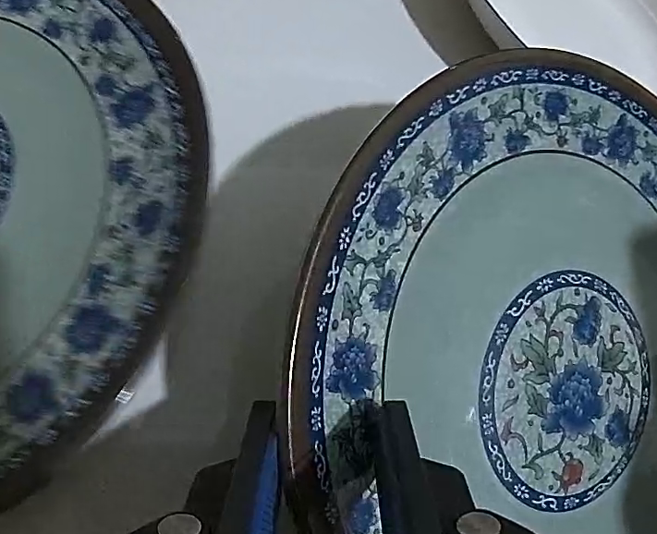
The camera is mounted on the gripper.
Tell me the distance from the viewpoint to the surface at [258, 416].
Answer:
~11.3 centimetres
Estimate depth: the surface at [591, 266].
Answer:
~16.3 centimetres
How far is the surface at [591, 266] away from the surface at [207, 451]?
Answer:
~12.5 centimetres
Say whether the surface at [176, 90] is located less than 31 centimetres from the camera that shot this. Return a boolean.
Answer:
True
